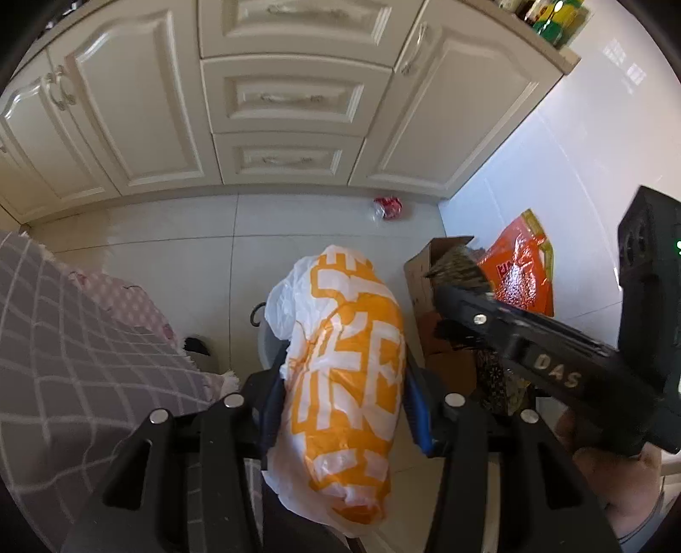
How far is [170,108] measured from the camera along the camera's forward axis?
0.415m

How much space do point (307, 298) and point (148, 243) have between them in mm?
894

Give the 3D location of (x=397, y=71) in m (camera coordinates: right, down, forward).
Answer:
(0.118, -0.460, 0.419)

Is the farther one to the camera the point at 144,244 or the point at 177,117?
the point at 144,244

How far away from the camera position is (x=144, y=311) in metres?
0.363

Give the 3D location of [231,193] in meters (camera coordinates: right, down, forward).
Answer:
(-0.385, -0.314, 0.810)

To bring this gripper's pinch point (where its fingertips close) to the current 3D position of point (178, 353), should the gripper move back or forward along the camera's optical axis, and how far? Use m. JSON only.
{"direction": "forward", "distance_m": 0.138}

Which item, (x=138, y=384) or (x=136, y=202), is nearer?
(x=138, y=384)

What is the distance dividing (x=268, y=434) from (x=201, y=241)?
83.7cm

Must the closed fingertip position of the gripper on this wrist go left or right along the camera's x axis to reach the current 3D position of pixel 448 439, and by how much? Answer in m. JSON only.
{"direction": "right", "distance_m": 0.031}

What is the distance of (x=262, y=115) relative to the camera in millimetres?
513

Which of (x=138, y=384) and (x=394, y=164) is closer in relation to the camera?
(x=138, y=384)

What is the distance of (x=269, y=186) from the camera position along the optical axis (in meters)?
0.814

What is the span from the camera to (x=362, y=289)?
0.364 feet

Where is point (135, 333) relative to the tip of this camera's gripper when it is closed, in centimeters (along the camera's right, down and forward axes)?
(-27.3, 3.0, 13.3)

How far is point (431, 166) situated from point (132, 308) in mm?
875

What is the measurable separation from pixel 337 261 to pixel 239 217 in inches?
31.44

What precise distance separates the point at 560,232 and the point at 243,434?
731mm

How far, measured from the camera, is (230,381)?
1.094 ft

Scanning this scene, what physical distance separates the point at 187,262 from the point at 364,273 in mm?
794

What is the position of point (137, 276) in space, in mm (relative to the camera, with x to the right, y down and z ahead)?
(-678, -25, 671)

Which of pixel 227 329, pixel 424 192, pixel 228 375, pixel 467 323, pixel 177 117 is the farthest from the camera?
pixel 424 192

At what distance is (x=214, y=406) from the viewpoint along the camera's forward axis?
0.069 metres

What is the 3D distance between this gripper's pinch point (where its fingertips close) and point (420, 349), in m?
0.754

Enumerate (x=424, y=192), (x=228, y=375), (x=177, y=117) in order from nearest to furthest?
1. (x=228, y=375)
2. (x=177, y=117)
3. (x=424, y=192)

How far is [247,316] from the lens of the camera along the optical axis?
0.724m

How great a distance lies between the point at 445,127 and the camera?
0.585 meters
